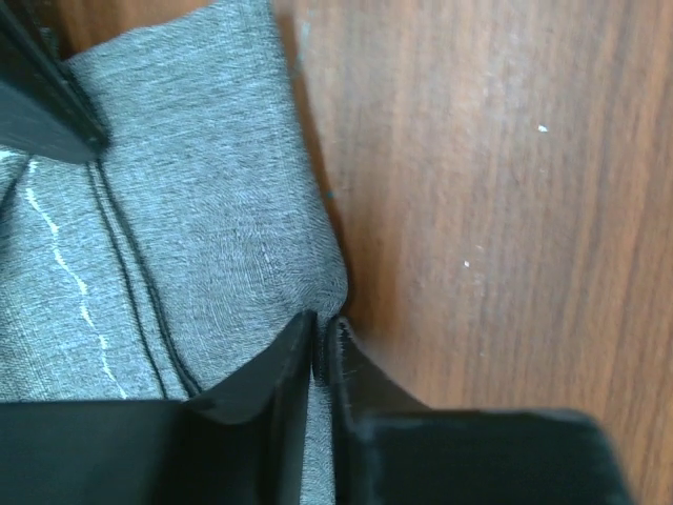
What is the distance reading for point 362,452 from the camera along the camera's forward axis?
0.107ft

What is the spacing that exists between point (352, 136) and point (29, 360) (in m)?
0.151

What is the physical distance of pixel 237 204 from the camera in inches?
5.54

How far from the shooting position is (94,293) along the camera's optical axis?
0.150 metres

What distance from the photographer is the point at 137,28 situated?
0.132m

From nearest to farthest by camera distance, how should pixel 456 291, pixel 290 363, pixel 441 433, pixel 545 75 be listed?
pixel 441 433, pixel 290 363, pixel 545 75, pixel 456 291

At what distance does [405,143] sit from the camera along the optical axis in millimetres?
133

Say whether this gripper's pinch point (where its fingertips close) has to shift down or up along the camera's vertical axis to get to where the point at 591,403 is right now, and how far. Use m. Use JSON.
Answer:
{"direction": "down", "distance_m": 0.030}

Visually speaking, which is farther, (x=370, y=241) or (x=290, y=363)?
(x=370, y=241)

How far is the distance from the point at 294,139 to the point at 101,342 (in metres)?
0.106

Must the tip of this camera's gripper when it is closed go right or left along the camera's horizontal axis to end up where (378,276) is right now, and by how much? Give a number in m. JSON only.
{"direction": "right", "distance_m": 0.020}

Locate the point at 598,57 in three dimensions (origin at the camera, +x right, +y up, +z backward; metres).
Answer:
(0.076, 0.059, -0.121)

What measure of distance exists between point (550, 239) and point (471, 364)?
5.2 cm

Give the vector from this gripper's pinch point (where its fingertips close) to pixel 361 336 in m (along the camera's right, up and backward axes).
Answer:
(0.015, -0.005, -0.004)

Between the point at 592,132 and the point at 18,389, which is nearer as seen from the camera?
the point at 592,132

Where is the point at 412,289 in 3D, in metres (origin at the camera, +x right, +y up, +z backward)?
(0.025, -0.012, -0.145)

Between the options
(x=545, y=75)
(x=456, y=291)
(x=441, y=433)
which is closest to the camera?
(x=441, y=433)

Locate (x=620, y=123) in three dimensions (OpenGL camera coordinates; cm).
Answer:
(8.5, 4.1, -12.4)

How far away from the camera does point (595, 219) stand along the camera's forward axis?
0.434 feet

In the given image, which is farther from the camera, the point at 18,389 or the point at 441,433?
the point at 18,389

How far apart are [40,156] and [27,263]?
0.040 m

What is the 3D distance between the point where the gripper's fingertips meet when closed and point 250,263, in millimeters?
33

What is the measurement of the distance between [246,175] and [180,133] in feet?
0.086

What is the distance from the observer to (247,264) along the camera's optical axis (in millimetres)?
145

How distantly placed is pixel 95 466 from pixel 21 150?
15.1 centimetres

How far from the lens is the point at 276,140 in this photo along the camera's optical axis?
0.438ft

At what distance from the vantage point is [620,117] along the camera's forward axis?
4.88 inches
